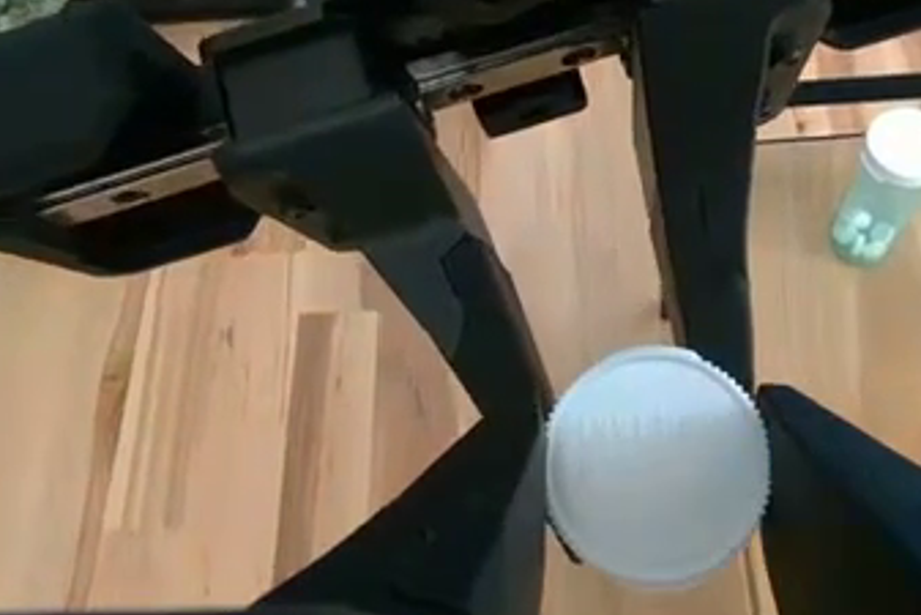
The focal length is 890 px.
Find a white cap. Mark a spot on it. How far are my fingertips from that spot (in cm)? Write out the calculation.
Where the fingertips would meet: pixel (656, 424), depth ≈ 10.9 cm
White cap: pixel (654, 422), depth ≈ 9.8 cm
Ahead = object depth - fingertip depth = 9.8 - 10.9 = -1.1 cm
Right of the fingertips ≈ -0.1 cm
Down from the fingertips ≈ -0.2 cm
Straight-line distance = √(ahead² + right² + down²) = √((-1.1)² + (-0.1)² + (-0.2)²) = 1.1 cm
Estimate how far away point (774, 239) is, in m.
0.330
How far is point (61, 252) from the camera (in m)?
0.159
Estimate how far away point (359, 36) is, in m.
0.136
